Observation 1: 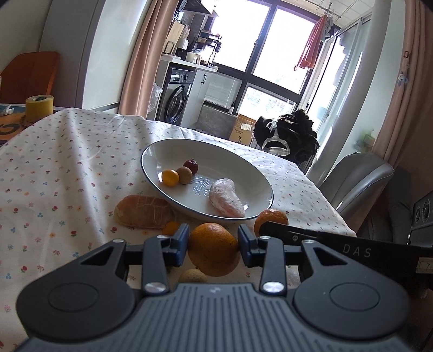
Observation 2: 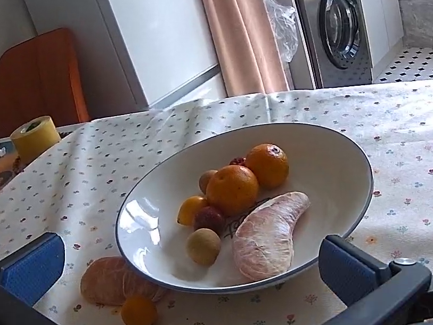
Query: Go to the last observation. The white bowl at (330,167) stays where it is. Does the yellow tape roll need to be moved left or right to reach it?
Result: right
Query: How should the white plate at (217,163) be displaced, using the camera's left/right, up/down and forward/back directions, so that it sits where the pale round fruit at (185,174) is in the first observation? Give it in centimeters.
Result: 4.6 cm to the left, then 2.2 cm down, then 7.4 cm back
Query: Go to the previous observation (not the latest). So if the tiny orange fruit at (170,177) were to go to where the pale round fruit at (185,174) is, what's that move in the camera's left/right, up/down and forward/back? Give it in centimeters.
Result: 1.9 cm to the right, then 0.5 cm up, then 1.6 cm forward
